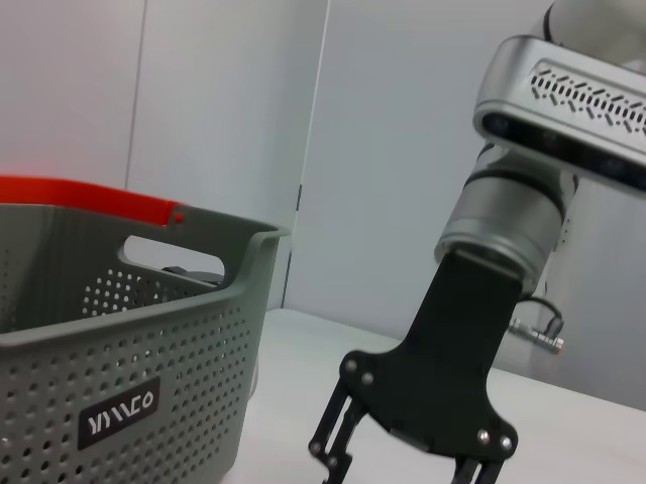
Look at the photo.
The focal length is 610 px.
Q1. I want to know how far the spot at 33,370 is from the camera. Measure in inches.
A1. 10.6 inches

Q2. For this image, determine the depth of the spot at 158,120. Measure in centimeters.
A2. 66.5 centimeters

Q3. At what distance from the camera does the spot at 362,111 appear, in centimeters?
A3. 93.0 centimeters

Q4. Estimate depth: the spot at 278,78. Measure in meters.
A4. 0.854 meters

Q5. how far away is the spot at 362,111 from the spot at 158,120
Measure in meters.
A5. 0.364 meters

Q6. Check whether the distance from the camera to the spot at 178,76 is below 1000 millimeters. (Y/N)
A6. Y

